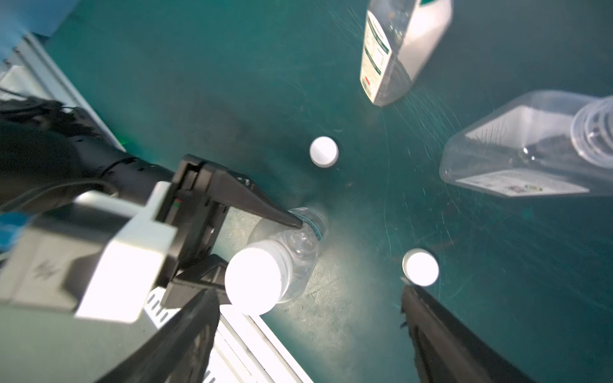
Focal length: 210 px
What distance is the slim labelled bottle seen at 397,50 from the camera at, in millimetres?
198 mm
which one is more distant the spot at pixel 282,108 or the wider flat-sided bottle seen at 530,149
the spot at pixel 282,108
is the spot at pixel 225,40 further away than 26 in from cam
no
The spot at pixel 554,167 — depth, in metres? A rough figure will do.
0.15 m
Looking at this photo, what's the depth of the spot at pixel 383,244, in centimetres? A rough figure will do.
29 cm
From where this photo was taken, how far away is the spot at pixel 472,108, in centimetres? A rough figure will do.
29 cm
